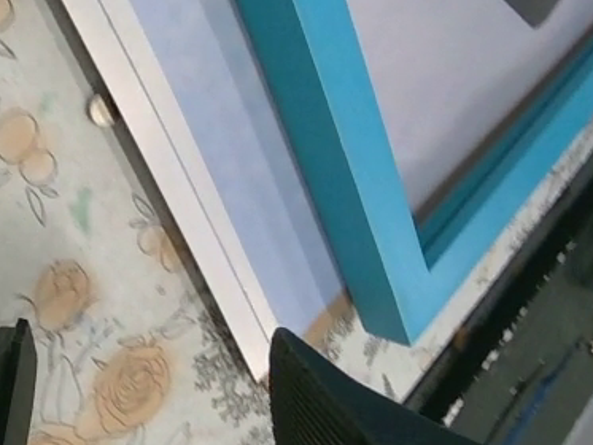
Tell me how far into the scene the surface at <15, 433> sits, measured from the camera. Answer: Somewhere near 12.0 centimetres.
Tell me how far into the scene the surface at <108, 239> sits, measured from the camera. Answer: Somewhere near 18.1 centimetres.
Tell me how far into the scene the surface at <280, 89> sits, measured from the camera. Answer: Somewhere near 20.6 centimetres.
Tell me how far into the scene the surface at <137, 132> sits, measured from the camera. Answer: Somewhere near 17.7 centimetres.
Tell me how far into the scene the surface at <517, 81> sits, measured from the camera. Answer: Somewhere near 31.5 centimetres.
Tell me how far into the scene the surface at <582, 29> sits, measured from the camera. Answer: Somewhere near 34.7 centimetres.
